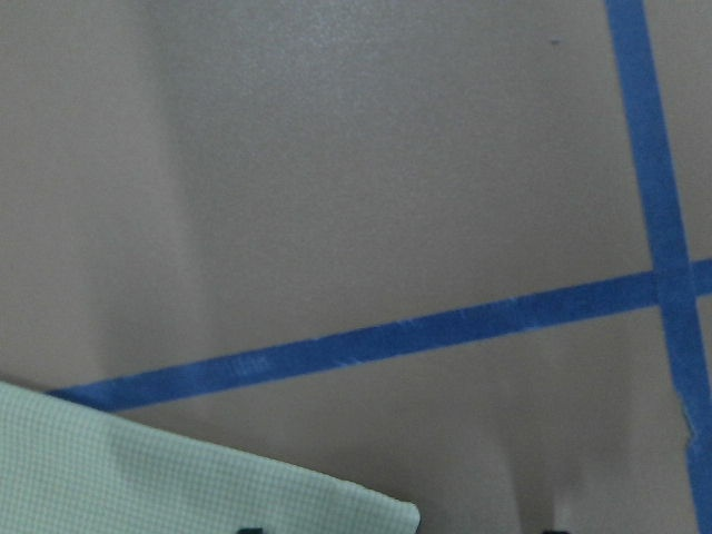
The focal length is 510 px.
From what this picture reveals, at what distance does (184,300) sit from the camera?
0.492 ft

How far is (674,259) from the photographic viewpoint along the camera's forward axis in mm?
143

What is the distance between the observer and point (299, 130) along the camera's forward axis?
0.478ft

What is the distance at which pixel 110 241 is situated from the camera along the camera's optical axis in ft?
0.493

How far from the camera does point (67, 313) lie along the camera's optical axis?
15.2cm

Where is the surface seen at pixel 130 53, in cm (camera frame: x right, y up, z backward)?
(-6.5, 6.1, -14.7)

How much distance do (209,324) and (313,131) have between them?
6.3 centimetres

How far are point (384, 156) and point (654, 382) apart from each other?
9.9 centimetres

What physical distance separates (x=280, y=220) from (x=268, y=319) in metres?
0.029

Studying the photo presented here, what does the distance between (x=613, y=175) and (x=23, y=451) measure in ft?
0.625

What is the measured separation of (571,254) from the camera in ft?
0.472

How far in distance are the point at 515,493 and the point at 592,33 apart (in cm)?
13.1

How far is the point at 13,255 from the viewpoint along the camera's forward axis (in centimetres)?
15.2

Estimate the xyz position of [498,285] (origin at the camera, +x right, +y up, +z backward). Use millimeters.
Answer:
(40, -6, -145)

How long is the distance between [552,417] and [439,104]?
94 millimetres

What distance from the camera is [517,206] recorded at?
0.144m

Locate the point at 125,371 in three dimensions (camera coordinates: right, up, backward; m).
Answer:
(-0.069, -0.031, -0.152)

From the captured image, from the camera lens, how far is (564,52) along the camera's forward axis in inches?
5.55
